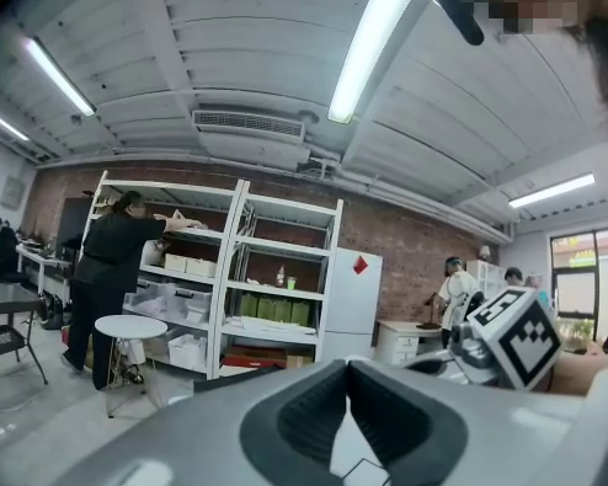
Q1. quick q: pixel 427,322 farther from cam than pixel 238,330? Write 1 for yes and 0 for no.
A1. 1

Q2. quick q: pixel 341,139 farther from cam than pixel 191,147? Write 1 for yes and 0 for no.
A2. 0

Q3. quick q: pixel 426,245 farther from cam than pixel 360,277? Write 1 for yes and 0 for no.
A3. 1

